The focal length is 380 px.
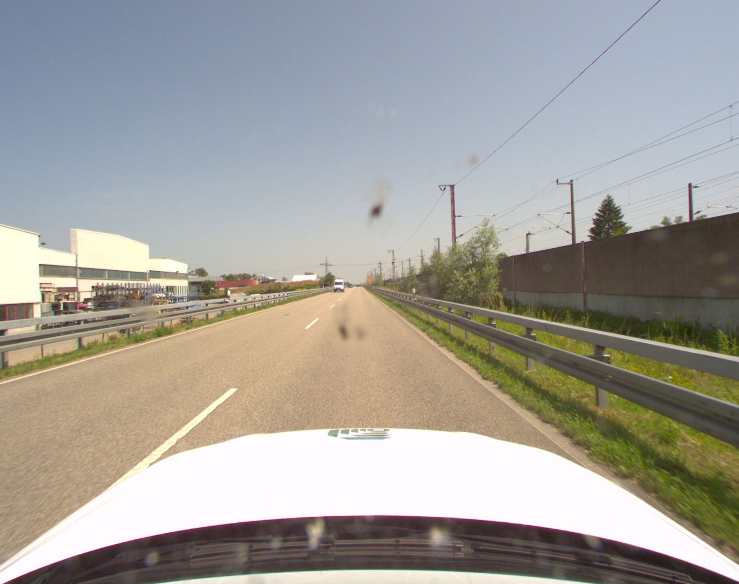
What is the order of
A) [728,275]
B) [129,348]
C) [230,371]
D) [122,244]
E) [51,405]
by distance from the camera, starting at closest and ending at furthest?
[51,405] → [230,371] → [129,348] → [728,275] → [122,244]

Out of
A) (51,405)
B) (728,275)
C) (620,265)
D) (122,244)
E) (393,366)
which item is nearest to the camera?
(51,405)

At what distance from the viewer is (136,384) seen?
5.75 metres

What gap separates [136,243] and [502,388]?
74.6 meters

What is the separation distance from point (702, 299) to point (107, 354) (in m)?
15.7

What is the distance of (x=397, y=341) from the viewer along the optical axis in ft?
33.3

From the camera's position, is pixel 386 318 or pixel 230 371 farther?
pixel 386 318

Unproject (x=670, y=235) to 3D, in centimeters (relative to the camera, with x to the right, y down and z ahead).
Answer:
(947, -176, 1243)

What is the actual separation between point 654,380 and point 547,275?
18.2m

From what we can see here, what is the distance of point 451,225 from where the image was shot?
3936 cm

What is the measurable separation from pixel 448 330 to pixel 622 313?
7.65 m

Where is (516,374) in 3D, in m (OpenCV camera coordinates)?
(2.30, 1.27, 6.13)

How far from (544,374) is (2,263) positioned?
38.0 m

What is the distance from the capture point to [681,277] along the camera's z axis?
12063 mm

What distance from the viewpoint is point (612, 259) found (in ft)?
49.8

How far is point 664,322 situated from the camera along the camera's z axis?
1163 cm

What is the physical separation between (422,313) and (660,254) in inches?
372

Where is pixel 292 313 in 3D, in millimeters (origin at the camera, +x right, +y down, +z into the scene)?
(-4151, 1119, 20132)

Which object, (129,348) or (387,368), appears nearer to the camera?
(387,368)

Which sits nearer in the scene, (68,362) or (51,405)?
(51,405)

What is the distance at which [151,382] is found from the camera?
581 cm

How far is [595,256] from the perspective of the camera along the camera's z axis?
1621 cm

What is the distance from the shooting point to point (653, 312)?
13221 millimetres
